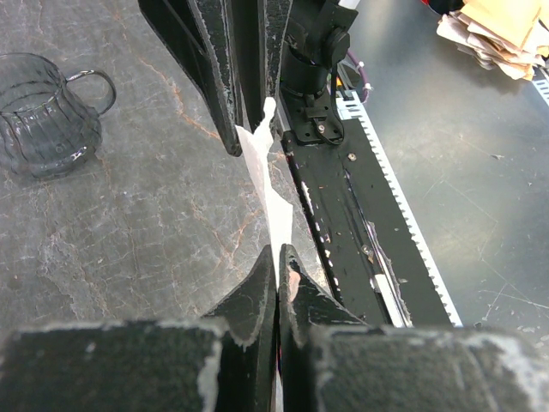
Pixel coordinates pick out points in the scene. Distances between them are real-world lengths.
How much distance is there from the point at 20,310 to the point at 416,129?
51.7cm

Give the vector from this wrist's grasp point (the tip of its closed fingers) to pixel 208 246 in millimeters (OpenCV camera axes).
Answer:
(-72, 25, 251)

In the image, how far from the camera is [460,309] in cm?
41.1

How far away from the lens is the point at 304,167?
466 mm

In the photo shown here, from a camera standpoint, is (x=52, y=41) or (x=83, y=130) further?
(x=52, y=41)

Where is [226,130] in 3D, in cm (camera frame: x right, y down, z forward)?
(-1.8, -2.9, 14.4)

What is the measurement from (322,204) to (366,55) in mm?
287

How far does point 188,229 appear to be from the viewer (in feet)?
1.332

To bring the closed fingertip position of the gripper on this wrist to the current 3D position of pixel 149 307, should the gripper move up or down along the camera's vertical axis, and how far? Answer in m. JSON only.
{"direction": "down", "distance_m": 0.080}

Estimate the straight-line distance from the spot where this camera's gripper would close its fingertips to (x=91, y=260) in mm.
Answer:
294

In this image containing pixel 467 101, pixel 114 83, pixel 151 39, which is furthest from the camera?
pixel 467 101

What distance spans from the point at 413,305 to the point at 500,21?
496 millimetres

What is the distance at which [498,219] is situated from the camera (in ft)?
1.563

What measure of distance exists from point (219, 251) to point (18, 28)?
410 mm

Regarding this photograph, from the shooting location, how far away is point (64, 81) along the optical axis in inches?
14.31

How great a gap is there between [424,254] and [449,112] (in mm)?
248

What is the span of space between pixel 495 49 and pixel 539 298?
409mm

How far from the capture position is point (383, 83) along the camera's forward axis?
22.06 inches

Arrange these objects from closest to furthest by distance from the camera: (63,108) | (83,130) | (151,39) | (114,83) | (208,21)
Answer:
(208,21) < (63,108) < (83,130) < (114,83) < (151,39)

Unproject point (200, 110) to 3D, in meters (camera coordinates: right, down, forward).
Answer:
(-0.096, -0.124, 0.483)

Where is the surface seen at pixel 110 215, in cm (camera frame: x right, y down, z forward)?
(-17.5, 1.0, 40.0)

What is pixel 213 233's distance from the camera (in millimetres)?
408

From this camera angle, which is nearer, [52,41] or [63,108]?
[63,108]

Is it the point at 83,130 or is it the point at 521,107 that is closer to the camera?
the point at 83,130

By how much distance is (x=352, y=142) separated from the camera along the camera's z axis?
495 millimetres

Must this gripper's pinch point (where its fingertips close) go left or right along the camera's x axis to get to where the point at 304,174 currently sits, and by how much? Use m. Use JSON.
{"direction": "right", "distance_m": 0.035}

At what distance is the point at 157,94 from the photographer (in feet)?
1.584
